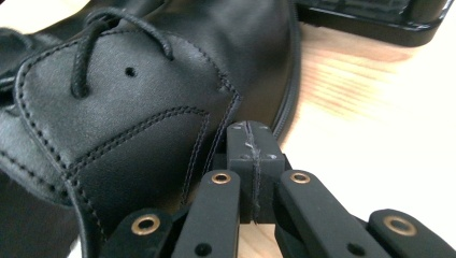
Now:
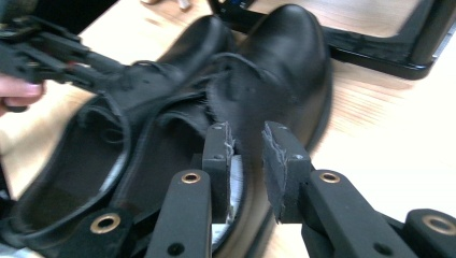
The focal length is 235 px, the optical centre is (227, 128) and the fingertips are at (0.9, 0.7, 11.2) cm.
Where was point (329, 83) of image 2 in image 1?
[296, 57]
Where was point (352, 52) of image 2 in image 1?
[329, 11]
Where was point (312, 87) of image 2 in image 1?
[266, 65]
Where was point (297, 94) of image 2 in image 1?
[238, 76]
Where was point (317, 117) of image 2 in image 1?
[276, 107]
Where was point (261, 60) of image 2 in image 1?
[188, 26]
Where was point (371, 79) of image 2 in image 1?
[354, 48]
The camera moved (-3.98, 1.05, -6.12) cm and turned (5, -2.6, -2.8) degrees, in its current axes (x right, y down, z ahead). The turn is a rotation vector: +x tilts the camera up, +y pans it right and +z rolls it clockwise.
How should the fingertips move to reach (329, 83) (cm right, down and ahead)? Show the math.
Match in image 1: (296, 57)
Lens distortion: small
Without the rotation = (296, 57) rotated by (-5, 2.6, 2.8) degrees = (309, 82)
Disparity in x = 309 - 329 = -20 px
Pixels from centre = 309 - 227 = 82 px
Depth = (focal length * move right - pixels from centre * move ahead) / disparity = (235 * (-3.98) - 82 * (-6.12)) / (-20) = (-935.3 - (-501.84)) / (-20) = -433.46 / (-20) = 21.7 cm
Right of the camera = (x - centre x) * depth / focal length = (329 - 227) * 21.7 / 235 = 9.4 cm
Down from the camera = (y - centre y) * depth / focal length = (83 - 128) * 21.7 / 235 = -4.2 cm
From the fingertips = (right, down, depth) - fingertips = (9.4, -4.2, 21.7) - (0.9, 0.7, 11.2) = (8.5, -4.9, 10.5) cm
Would the fingertips close on that exact spot? no
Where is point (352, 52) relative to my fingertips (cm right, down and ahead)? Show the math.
Match in image 1: (329, 11)
Lens distortion: small
Without the rotation = (329, 11) rotated by (-5, 2.6, 2.8) degrees = (343, 39)
Disparity in y = 39 - 52 = -13 px
Pixels from centre = 39 - 128 = -89 px
Depth = (focal length * move down - pixels from centre * move ahead) / disparity = (235 * 1.05 - (-89) * (-6.12)) / (-13) = (246.75 - 544.68) / (-13) = -297.93 / (-13) = 22.9 cm
Right of the camera ~ 12.3 cm
Down from the camera ~ -7.6 cm
From the fingertips = (right, down, depth) - fingertips = (12.3, -7.6, 22.9) - (0.9, 0.7, 11.2) = (11.4, -8.3, 11.7) cm
Would the fingertips close on that exact spot? no
